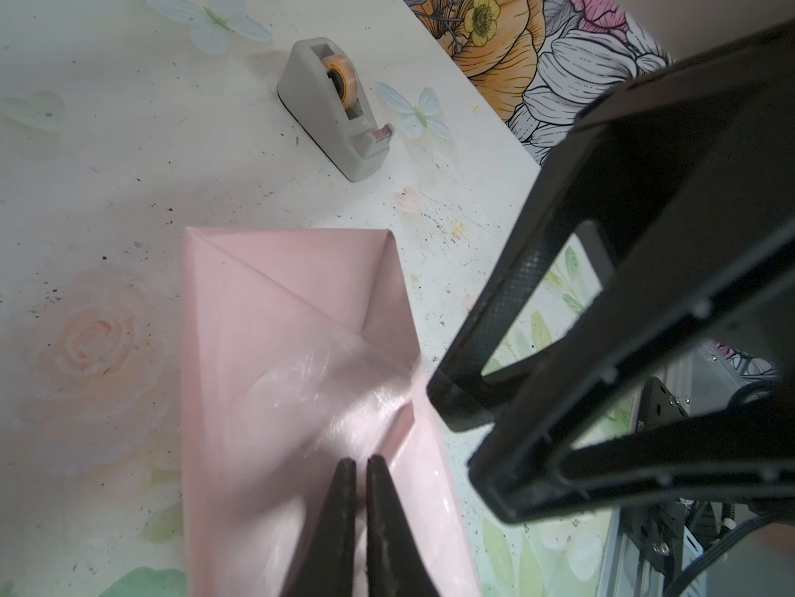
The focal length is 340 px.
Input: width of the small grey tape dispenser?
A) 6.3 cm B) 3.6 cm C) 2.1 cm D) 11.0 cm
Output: A)
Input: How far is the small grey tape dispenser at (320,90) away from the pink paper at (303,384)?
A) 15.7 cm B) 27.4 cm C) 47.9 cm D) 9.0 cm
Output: B)
